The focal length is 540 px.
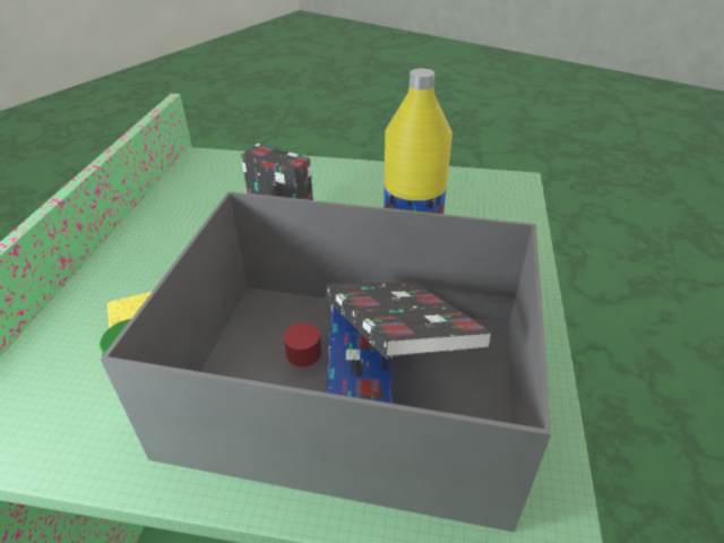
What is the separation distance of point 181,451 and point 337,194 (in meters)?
0.59

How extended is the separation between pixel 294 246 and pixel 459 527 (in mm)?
408

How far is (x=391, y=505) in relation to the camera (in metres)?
0.55

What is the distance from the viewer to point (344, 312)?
23.93 inches

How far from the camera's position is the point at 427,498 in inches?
20.86

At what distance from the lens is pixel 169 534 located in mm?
1148

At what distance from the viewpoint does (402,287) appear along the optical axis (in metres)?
0.68

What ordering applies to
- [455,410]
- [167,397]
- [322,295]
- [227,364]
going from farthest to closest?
[322,295] > [227,364] > [455,410] > [167,397]

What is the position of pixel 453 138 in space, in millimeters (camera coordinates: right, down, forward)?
(438, -639, 2582)

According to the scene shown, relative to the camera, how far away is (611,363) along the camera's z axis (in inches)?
59.01

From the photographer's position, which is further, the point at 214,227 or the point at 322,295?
the point at 322,295

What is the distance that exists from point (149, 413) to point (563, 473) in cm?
44.2

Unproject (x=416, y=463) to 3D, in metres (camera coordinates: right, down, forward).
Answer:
(0.050, 0.176, 0.494)

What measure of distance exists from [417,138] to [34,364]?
583 millimetres

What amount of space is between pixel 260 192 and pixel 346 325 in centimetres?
27.2

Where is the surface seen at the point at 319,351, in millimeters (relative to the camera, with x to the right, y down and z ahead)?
(-56, 104, 704)

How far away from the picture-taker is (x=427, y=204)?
0.73 meters

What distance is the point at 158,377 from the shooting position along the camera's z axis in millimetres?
492

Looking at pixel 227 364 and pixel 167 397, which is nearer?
pixel 167 397

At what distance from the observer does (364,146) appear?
2.53m

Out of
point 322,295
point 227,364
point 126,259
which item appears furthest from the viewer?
point 126,259

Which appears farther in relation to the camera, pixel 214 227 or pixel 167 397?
pixel 214 227

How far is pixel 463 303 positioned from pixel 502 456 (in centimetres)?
31.5
